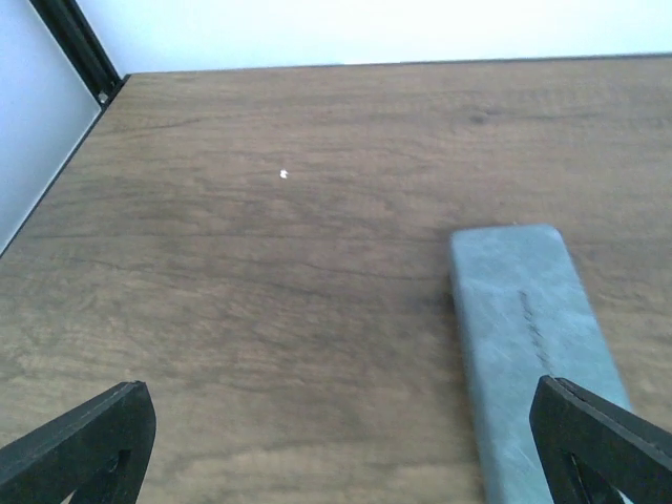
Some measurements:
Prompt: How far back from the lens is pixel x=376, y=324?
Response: approx. 260 mm

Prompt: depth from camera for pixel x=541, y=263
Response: approx. 232 mm

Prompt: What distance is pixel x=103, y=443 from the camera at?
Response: approx. 76 mm

